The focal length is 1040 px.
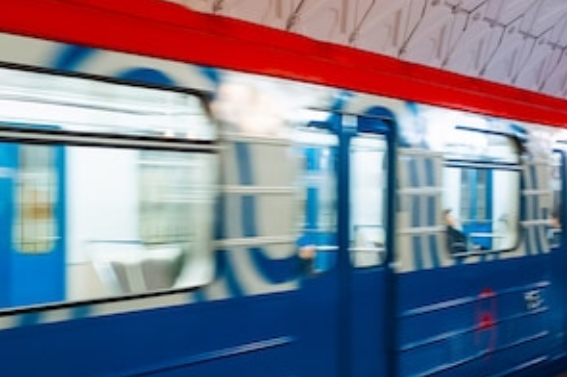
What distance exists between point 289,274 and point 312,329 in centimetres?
39

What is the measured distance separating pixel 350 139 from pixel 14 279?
244 cm

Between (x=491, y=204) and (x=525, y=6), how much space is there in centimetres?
317

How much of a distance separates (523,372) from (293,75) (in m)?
4.04

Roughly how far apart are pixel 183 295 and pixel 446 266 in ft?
9.15

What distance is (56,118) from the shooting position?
388 centimetres

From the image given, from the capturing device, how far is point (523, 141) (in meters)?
8.14

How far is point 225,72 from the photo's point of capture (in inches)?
189

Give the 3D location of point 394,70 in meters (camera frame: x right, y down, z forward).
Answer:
(0.69, -0.73, 6.49)

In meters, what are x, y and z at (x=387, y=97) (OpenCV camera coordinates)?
(0.61, -0.54, 6.18)

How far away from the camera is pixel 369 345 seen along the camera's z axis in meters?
6.01

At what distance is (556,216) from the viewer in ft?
28.7

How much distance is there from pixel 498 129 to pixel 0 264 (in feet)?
15.4

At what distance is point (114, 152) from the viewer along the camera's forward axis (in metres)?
4.26

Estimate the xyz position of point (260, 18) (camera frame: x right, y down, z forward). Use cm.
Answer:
(-15, -109, 676)

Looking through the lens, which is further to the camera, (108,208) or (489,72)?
(489,72)

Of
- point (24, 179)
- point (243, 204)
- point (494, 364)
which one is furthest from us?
point (494, 364)

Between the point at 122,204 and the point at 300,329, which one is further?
the point at 300,329

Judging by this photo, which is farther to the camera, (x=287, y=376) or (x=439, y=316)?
(x=439, y=316)

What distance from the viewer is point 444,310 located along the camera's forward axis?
6845 millimetres

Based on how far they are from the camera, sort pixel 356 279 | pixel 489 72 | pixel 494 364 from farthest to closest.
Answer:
1. pixel 489 72
2. pixel 494 364
3. pixel 356 279

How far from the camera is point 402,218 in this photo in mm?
6260

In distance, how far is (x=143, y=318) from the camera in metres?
4.26
